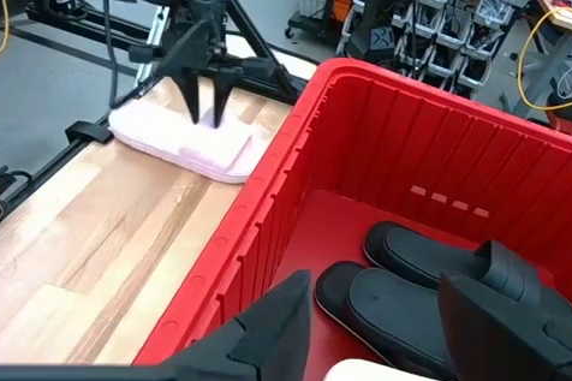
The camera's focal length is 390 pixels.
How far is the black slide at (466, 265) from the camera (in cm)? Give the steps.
Physical span ≈ 23.2 cm
Opposite edges: (365, 237), (554, 290)
Span in pixels = √((554 − 365)² + (290 − 237)²) = 196 px
Depth = focal length × physical span ÷ span in pixels = 390 × 23.2 ÷ 196 = 46.2 cm
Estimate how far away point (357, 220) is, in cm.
56.0
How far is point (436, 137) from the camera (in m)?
0.477
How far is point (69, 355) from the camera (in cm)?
37.5
